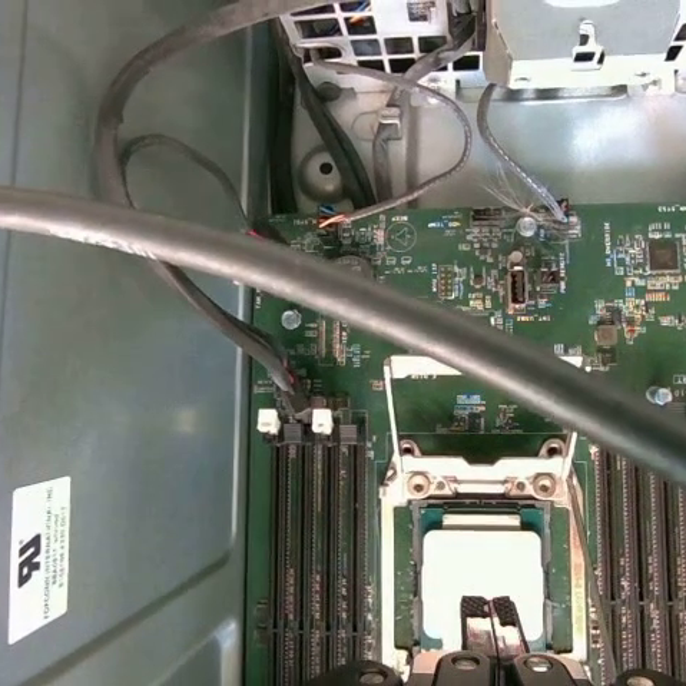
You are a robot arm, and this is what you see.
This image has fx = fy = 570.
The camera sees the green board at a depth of 21.9 cm.
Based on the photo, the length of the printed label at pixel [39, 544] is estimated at 3.0 cm.
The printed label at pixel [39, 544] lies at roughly 11.7 cm from the camera.
